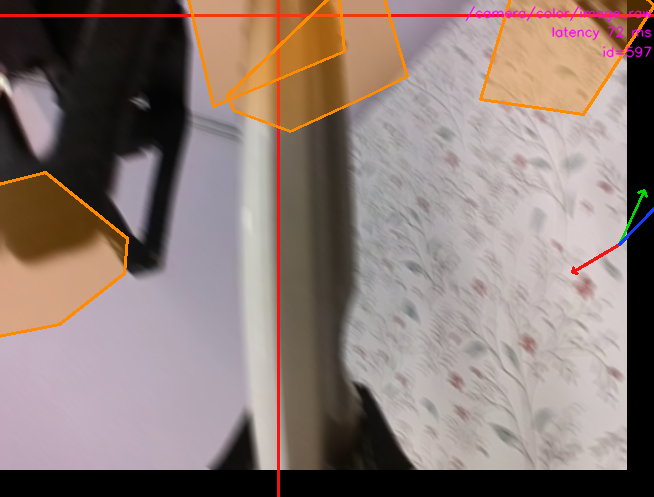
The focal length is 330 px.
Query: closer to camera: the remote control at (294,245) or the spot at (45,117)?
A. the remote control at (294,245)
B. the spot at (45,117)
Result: A. the remote control at (294,245)
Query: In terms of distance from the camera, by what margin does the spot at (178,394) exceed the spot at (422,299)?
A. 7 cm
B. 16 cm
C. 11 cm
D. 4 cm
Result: B. 16 cm
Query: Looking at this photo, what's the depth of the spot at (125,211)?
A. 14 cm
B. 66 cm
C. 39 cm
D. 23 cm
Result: B. 66 cm
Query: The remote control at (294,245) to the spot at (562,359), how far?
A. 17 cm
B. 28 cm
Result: B. 28 cm
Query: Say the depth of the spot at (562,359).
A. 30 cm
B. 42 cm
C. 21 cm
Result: C. 21 cm
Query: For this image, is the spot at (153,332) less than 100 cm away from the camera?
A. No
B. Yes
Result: B. Yes
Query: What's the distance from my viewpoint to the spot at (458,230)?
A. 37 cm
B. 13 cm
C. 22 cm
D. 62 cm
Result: A. 37 cm
